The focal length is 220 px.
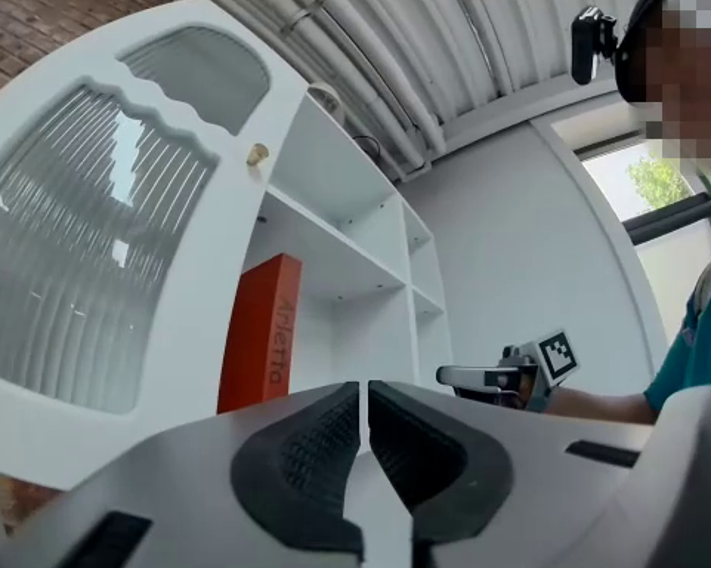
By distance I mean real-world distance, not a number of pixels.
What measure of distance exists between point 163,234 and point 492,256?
119.1 centimetres

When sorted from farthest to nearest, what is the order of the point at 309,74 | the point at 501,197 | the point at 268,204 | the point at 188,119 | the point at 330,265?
the point at 501,197 > the point at 309,74 > the point at 330,265 > the point at 268,204 > the point at 188,119

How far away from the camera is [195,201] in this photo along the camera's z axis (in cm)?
17.5

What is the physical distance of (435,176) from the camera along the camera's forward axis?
53.81 inches

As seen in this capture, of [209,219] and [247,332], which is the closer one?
[209,219]

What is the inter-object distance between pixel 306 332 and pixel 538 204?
120.9 centimetres

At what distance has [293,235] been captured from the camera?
1.150 feet

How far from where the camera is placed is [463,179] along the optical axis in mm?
1219

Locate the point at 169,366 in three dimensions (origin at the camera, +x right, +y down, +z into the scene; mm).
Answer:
(-135, 60, 131)

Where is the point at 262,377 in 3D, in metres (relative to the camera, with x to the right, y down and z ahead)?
(-0.108, 0.109, 0.239)

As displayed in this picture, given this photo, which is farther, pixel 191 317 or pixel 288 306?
pixel 288 306

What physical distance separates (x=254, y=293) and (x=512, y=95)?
6.006 ft

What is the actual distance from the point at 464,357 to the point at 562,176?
3.485ft

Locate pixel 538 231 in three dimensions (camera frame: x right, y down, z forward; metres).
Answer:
(0.875, -0.248, 0.862)

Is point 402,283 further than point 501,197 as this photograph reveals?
No

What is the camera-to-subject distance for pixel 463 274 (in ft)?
3.513

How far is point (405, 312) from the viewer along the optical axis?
1.666 feet

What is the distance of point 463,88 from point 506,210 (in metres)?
0.921

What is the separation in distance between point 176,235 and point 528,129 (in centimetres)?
174.2

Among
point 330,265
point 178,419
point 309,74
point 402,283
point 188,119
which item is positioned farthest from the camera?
point 309,74

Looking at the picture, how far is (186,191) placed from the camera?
17.0 centimetres

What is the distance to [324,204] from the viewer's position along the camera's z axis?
0.694 metres

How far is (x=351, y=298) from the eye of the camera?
61.2 cm
